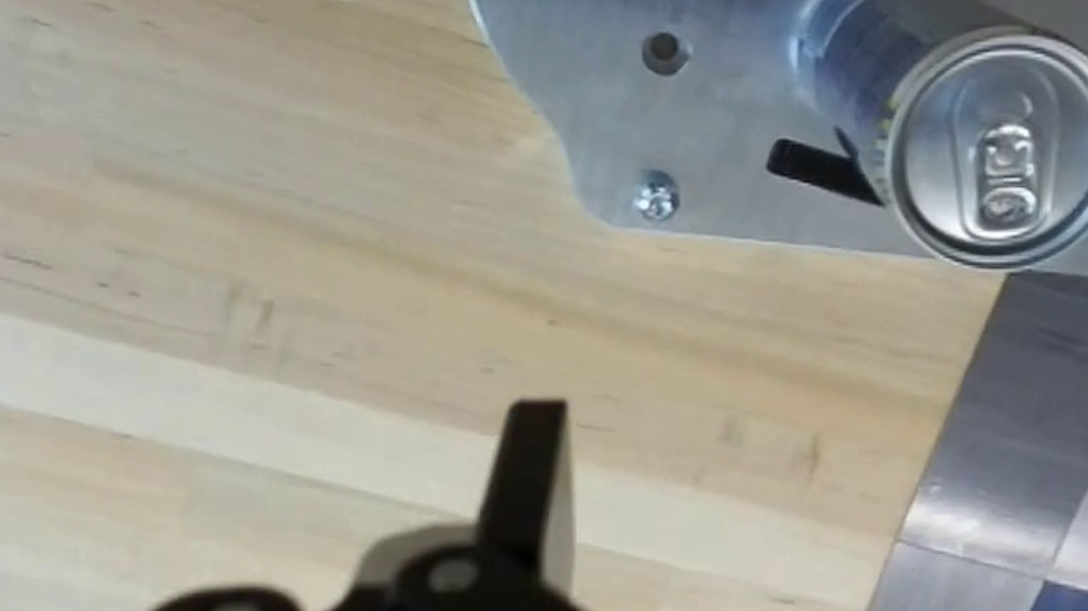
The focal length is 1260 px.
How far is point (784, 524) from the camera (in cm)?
45.1
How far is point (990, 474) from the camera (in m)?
1.300
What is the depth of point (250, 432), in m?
0.433
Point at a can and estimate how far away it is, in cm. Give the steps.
Location: (970, 102)
Edge pixels: (904, 226), (1001, 15)
Size in pixels = √((1001 - 904)² + (226 - 15)²) = 232 px
Real size ≈ 5.0 cm
Distance from the camera = focal length · real size / size in pixels = 1260 · 5.0 / 232 = 27.2 cm
